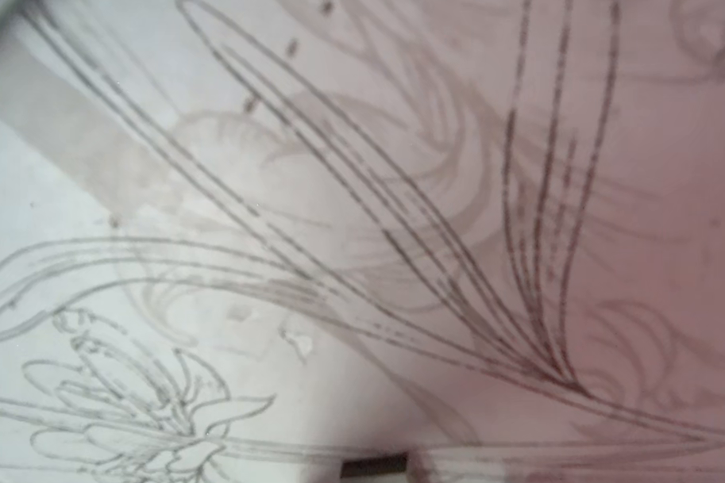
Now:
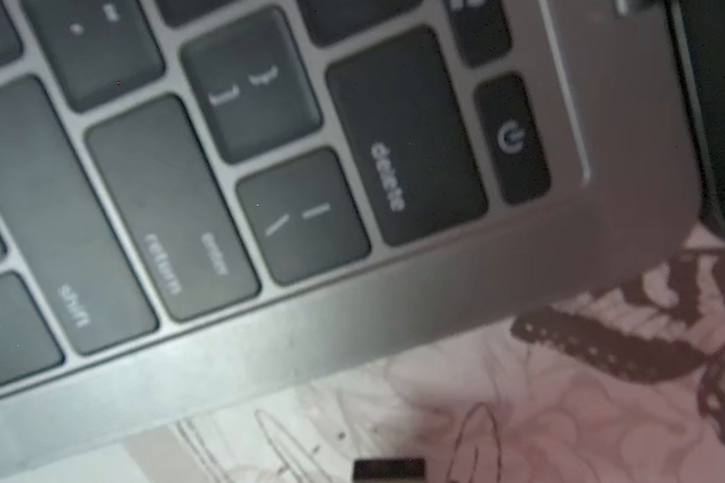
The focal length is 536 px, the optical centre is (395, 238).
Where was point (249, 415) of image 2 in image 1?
[169, 10]
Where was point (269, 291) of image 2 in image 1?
out of view
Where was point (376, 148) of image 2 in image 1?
out of view
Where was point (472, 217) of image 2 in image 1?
out of view
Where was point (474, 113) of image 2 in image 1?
out of view
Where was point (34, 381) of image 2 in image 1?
out of view
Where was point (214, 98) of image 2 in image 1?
out of view
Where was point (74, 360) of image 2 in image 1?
out of view
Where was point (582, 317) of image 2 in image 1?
out of view
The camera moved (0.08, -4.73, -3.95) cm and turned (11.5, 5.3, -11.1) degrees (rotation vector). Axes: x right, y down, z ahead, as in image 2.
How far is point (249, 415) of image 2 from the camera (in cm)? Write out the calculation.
Same point in image 1: (169, 10)
Lens distortion: small, but non-square pixels can throw off triangulation
Estimated depth ~ 9.9 cm
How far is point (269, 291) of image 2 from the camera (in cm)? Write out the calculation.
Same point in image 1: out of view, so can't triangulate
Estimated depth ~ 8.3 cm
